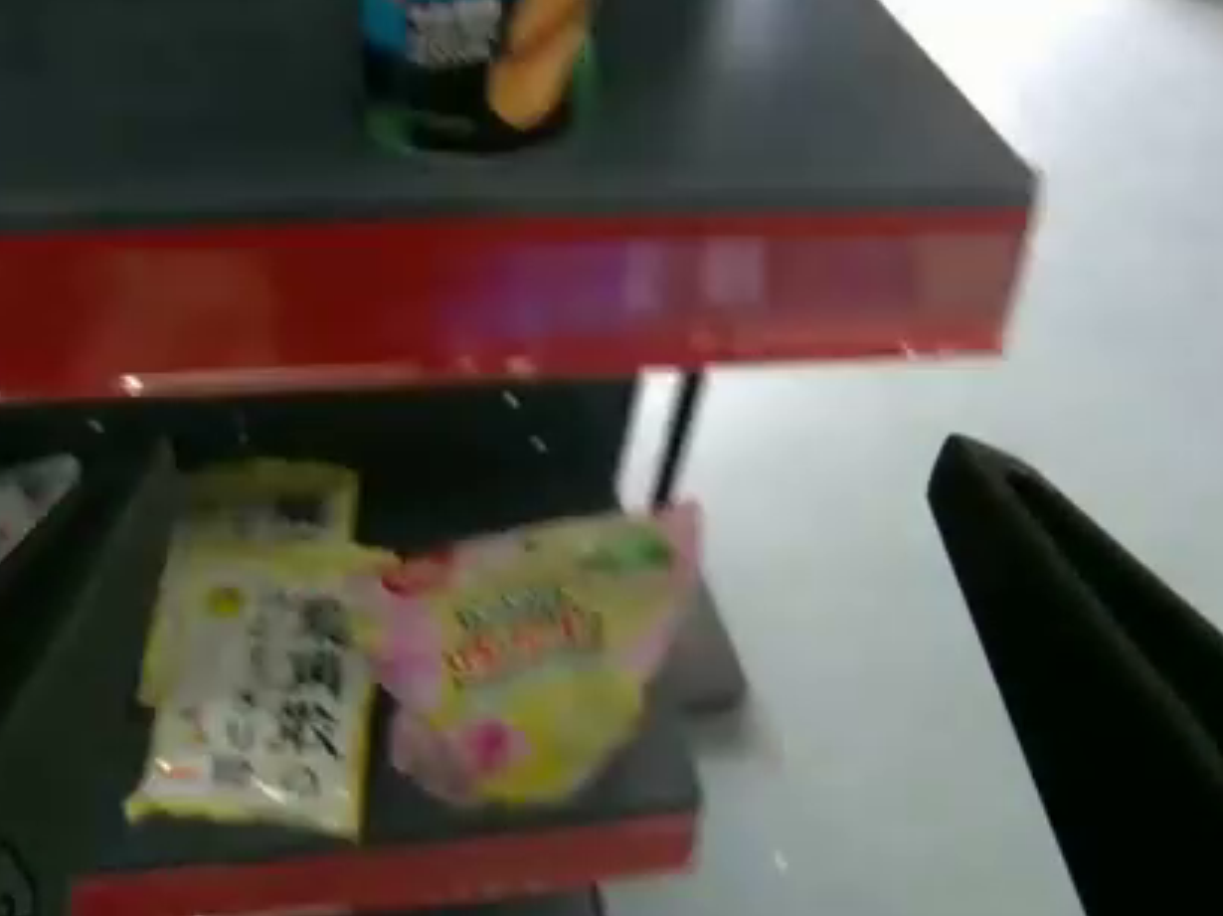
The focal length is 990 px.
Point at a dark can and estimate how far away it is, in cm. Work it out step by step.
Position in the image: (472, 28)
Opposite edges: (365, 61), (589, 61)
Size in the image = 589 - 365 = 224 px
Physical size: about 5.5 cm
Distance from the camera = focal length * physical size / size in the image = 990 * 5.5 / 224 = 24.3 cm
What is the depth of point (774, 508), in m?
1.41
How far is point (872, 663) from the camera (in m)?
1.27
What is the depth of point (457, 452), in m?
0.76
